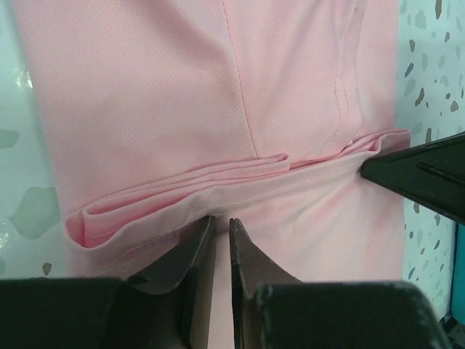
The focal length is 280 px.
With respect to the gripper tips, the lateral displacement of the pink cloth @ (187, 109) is fourteen millimetres left.
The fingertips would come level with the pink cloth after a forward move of thirty millimetres.
